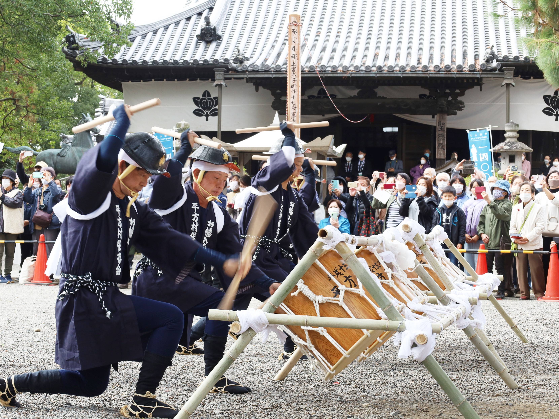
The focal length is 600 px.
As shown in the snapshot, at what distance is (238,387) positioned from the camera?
3.66 meters

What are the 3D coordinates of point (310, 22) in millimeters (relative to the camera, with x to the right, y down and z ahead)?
(843, -5099, 16236)

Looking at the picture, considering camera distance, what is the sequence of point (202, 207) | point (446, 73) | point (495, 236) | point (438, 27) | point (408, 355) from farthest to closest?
point (438, 27) → point (446, 73) → point (495, 236) → point (202, 207) → point (408, 355)

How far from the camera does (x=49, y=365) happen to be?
421 centimetres

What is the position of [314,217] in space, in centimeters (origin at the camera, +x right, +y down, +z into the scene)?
(59, 14, 996)

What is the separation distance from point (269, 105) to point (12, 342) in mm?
10836

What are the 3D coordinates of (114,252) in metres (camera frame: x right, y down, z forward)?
(-0.82, 0.21, 2.96)

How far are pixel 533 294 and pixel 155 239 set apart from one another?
20.0 ft

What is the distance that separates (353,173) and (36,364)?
451 inches

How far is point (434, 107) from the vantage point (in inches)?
558

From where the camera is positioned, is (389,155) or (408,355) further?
(389,155)

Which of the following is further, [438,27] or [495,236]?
[438,27]

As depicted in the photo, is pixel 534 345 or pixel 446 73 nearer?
pixel 534 345

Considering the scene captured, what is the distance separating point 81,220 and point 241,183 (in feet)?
20.4

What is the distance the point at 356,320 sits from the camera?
106 inches

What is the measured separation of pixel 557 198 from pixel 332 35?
9481 millimetres

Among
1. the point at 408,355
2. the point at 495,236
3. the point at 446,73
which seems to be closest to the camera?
the point at 408,355

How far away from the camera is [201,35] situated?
1516cm

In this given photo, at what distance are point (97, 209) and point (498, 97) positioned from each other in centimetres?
1332

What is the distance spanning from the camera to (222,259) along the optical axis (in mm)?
3257

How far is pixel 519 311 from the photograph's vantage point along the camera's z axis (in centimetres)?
647

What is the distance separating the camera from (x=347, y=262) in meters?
2.69

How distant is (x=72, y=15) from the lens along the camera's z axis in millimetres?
11900
